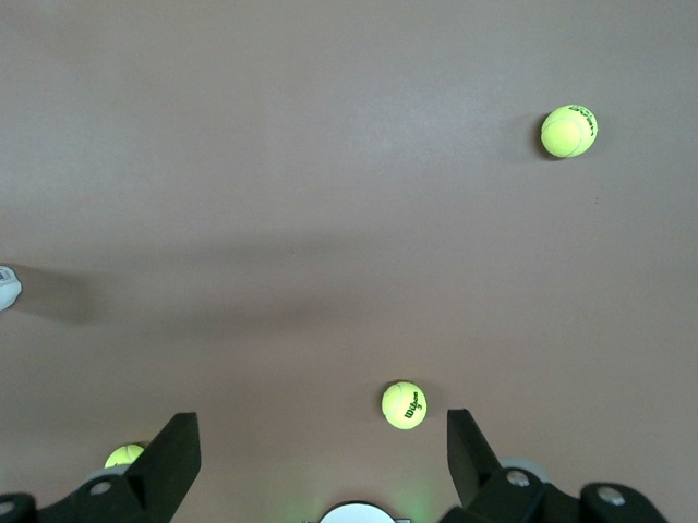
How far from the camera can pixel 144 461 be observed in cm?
11.5

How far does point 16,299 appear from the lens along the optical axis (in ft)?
2.160

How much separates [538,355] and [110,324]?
67.6cm

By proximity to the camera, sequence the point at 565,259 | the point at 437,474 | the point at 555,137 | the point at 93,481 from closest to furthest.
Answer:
the point at 93,481
the point at 555,137
the point at 565,259
the point at 437,474

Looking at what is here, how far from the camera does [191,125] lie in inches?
23.45

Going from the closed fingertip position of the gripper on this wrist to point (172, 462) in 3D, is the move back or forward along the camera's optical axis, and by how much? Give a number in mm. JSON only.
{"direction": "back", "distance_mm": 35}

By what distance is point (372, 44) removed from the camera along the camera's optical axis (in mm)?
566

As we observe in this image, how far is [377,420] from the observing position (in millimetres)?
690

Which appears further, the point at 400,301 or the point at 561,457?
the point at 561,457

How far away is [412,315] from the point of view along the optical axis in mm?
649

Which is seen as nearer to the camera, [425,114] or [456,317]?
[425,114]

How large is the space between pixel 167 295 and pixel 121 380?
0.173 metres

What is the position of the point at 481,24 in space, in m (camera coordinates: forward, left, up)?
(0.557, -0.173, 0.318)

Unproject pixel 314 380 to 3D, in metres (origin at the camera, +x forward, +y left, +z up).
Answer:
(0.677, 0.059, -0.189)

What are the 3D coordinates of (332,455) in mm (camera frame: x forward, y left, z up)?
(706, 33, -324)

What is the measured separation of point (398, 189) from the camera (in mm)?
608

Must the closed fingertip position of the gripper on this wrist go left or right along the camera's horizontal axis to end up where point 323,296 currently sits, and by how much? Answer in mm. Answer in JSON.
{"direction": "left", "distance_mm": 32}

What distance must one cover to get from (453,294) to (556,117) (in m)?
0.279

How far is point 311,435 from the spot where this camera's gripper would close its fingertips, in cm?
58.4

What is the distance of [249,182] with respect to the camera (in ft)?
2.005

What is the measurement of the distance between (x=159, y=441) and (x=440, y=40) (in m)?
0.588

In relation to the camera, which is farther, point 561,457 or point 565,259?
point 561,457

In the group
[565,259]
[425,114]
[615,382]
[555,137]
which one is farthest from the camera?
[615,382]

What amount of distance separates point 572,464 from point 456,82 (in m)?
0.638

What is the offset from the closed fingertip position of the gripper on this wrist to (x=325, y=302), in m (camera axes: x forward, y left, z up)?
(0.484, 0.029, 0.000)

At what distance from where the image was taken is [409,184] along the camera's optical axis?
23.85 inches

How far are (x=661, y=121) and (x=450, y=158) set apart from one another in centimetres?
29.2
